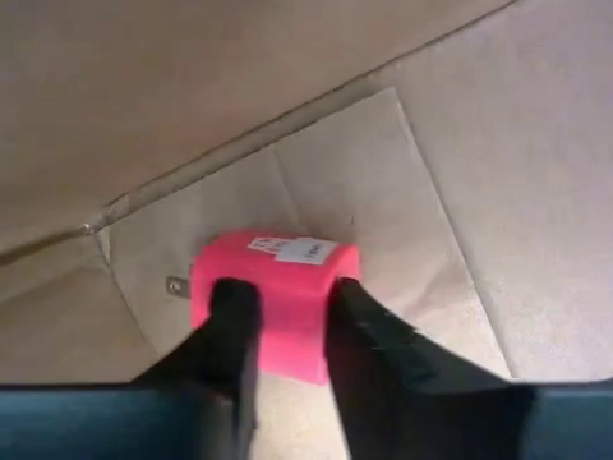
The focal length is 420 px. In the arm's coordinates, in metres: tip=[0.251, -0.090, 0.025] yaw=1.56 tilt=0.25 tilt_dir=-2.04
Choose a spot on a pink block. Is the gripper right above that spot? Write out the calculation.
Pink block: at (285, 297)
Where the gripper would land: (297, 301)
Gap right in the picture ≈ -0.003 m
Gap up in the picture ≈ 0.002 m
Picture right, in the arm's axes = (cos(yaw), sin(yaw)) = (cos(1.56), sin(1.56)) = (0.011, 1.000)
Picture up, in the arm's axes = (-sin(yaw), cos(yaw)) = (-1.000, 0.011)
Move = gap right × picture right + gap up × picture up = -0.003 × (0.011, 1.000) + 0.002 × (-1.000, 0.011) = (-0.002, -0.003) m
New position = tip + move = (0.251, -0.090) + (-0.002, -0.003) = (0.249, -0.093) m
Distance to move = √((-0.002)² + (-0.003)²) = 0.004 m
Lined up (within 0.02 m)? 0.004 < 0.02, so yes
